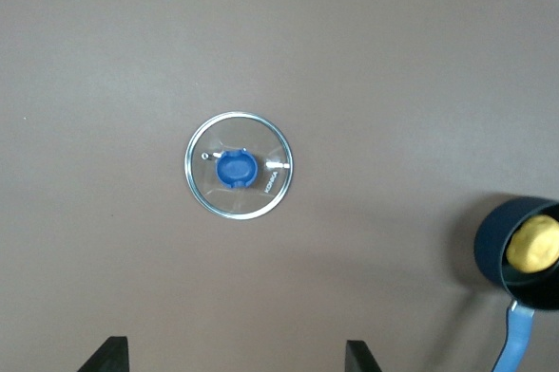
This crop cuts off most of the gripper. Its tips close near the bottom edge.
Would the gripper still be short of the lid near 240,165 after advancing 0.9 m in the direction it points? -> No.
